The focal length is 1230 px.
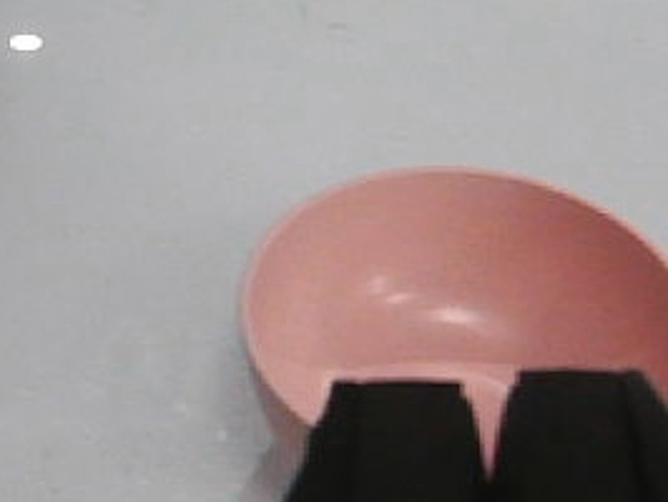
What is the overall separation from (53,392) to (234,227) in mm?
98

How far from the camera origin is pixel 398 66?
565 mm

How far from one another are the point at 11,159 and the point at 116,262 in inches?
2.84

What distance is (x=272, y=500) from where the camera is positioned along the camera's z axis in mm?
370

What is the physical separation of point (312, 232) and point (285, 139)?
132 millimetres

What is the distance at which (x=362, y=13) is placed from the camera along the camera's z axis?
0.599m

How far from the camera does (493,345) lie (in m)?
0.403

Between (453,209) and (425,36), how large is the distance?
0.205 metres

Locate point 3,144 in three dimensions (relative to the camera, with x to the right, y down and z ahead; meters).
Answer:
(-0.127, -0.042, 0.493)

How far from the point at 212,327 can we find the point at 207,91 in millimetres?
145

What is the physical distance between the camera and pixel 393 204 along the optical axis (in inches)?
15.69

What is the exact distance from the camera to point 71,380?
0.402 meters

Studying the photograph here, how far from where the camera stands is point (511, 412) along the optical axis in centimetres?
11.2

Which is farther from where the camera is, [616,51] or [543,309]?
[616,51]

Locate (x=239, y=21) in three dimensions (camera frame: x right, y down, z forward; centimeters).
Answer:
(-4.5, -10.9, 58.5)

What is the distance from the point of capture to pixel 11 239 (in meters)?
0.450

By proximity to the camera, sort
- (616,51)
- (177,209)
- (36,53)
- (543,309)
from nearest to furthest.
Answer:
(543,309) < (177,209) < (36,53) < (616,51)

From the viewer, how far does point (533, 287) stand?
15.91 inches

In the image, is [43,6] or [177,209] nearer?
[177,209]

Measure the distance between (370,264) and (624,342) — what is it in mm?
84

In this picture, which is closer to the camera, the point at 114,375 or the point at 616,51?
the point at 114,375

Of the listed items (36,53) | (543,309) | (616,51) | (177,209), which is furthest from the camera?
(616,51)

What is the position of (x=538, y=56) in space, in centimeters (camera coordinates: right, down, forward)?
(9.8, -9.3, 58.1)
